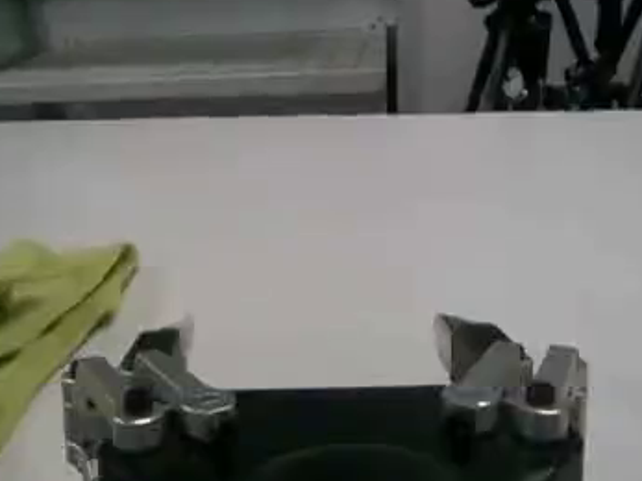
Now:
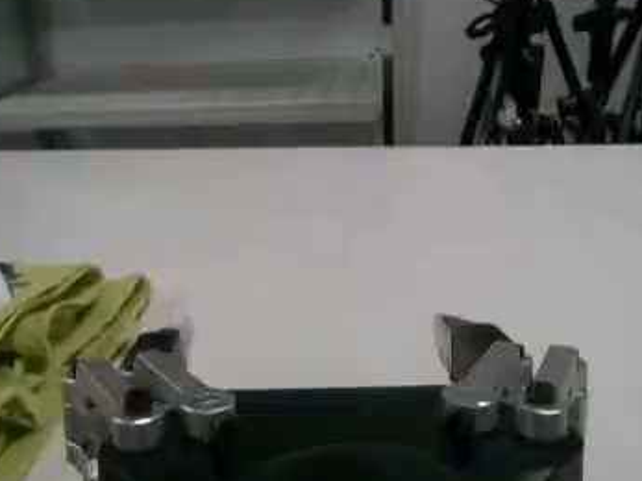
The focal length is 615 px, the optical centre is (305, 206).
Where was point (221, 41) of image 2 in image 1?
[219, 13]
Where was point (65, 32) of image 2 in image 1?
[61, 4]
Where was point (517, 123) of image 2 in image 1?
[523, 94]
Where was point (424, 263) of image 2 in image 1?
[432, 233]
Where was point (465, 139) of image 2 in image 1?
[470, 109]
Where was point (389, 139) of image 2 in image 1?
[392, 109]
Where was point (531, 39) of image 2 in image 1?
[538, 7]
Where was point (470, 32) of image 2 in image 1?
[475, 1]
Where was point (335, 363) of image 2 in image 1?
[340, 337]
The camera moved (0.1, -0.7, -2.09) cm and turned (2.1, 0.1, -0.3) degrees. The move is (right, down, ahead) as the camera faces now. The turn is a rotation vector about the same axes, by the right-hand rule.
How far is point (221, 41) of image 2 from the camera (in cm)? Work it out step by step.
Same point in image 1: (219, 13)
Lens distortion: small
Without the rotation = (219, 13) rotated by (-2.1, -0.1, 0.3) degrees = (220, 37)
Disparity in y = 37 − 41 = -4 px, too small to triangulate
Estimated depth ≈ 150.3 cm
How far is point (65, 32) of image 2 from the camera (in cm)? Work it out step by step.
Same point in image 1: (61, 4)
Lens distortion: small
Without the rotation = (61, 4) rotated by (-2.1, -0.1, 0.3) degrees = (64, 27)
Disparity in y = 27 − 32 = -5 px, too small to triangulate
Estimated depth ≈ 156.7 cm
